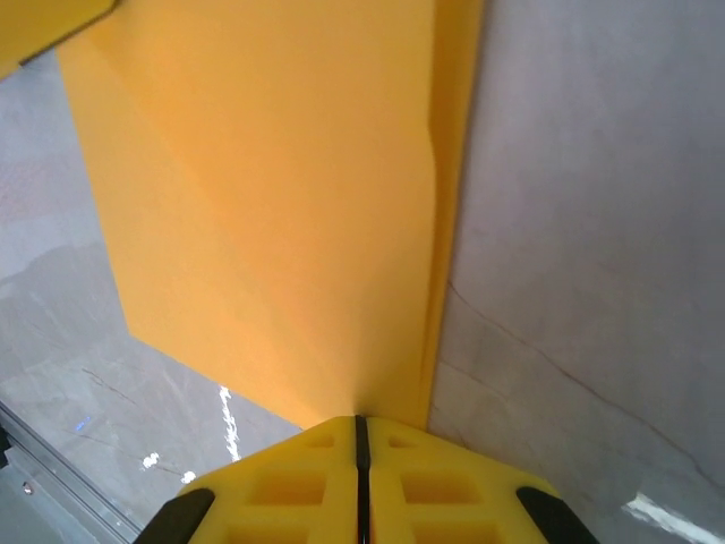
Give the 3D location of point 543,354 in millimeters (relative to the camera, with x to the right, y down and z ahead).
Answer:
(27, 12, 64)

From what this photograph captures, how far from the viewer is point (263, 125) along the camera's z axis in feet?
0.242

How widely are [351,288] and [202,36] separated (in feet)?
0.159

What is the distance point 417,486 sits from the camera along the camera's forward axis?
7.0 cm

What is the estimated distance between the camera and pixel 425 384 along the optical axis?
0.078 meters

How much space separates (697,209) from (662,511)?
0.046 m

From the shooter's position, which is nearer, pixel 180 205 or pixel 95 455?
pixel 180 205

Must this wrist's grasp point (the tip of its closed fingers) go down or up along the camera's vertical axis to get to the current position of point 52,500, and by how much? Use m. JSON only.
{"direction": "down", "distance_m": 0.115}

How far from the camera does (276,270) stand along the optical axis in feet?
0.281

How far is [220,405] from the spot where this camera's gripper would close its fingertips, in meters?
0.049

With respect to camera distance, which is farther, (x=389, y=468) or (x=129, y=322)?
(x=129, y=322)

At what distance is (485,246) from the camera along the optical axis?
0.062 m

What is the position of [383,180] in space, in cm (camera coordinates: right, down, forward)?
(0.4, -1.4, 6.6)

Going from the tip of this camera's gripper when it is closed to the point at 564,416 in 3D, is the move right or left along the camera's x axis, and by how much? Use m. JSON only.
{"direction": "right", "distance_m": 0.030}

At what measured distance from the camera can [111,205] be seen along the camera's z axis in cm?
11.0

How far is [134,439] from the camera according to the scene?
0.169 metres

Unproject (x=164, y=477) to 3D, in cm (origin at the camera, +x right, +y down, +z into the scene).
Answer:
(-7.3, 7.8, 16.8)

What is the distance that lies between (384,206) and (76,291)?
12.2 centimetres

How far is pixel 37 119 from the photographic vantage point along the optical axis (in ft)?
0.368

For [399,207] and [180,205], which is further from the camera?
[180,205]

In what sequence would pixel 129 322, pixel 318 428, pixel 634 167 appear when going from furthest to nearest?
pixel 129 322 > pixel 318 428 > pixel 634 167

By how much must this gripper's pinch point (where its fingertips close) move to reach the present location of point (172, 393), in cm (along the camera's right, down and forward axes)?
(-5.8, 0.2, 4.2)

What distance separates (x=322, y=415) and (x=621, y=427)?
0.188 feet

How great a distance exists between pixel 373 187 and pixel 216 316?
5.6 centimetres

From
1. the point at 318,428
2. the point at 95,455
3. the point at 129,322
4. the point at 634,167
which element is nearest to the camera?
the point at 634,167

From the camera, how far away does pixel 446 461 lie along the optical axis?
7.1 centimetres
